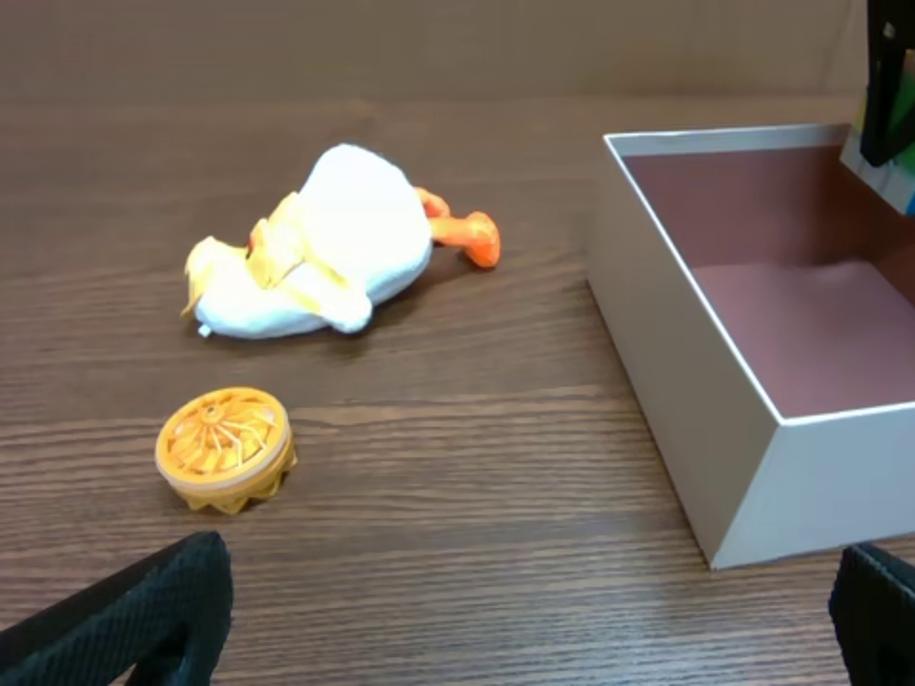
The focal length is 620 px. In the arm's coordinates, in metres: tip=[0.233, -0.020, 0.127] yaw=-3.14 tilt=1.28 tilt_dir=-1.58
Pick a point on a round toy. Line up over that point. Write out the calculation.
Round toy: at (225, 454)
Spot straight below the gripper: below the image
Gap right in the image ≈ -0.118 m
Gap up in the image ≈ 0.102 m
Image right, in the arm's axes = (cos(yaw), sin(yaw)) = (cos(-3.14), sin(-3.14)) = (-1.000, -0.002)
Image up, in the arm's axes = (-sin(yaw), cos(yaw)) = (0.002, -1.000)
Move = gap right · image right + gap up · image up = -0.118 · (-1.000, -0.002) + 0.102 · (0.002, -1.000) = (0.118, -0.102) m
New position = tip + move = (0.233, -0.020) + (0.118, -0.102) = (0.351, -0.122) m
Distance to move = √(0.118² + (-0.102)²) = 0.156 m
Lined up to begin with (within 0.02 m)? 0.156 ≥ 0.02, so no
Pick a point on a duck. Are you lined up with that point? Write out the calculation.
Duck: at (336, 254)
Spot straight below the gripper: below the image
Gap right in the image ≈ -0.095 m
Gap up in the image ≈ 0.204 m
Image right, in the arm's axes = (cos(yaw), sin(yaw)) = (cos(-3.14), sin(-3.14)) = (-1.000, -0.002)
Image up, in the arm's axes = (-sin(yaw), cos(yaw)) = (0.002, -1.000)
Move = gap right · image right + gap up · image up = -0.095 · (-1.000, -0.002) + 0.204 · (0.002, -1.000) = (0.095, -0.204) m
New position = tip + move = (0.233, -0.020) + (0.095, -0.204) = (0.328, -0.224) m
Distance to move = √(0.095² + (-0.204)²) = 0.225 m
Lined up (within 0.02 m)? 0.225 ≥ 0.02, so no
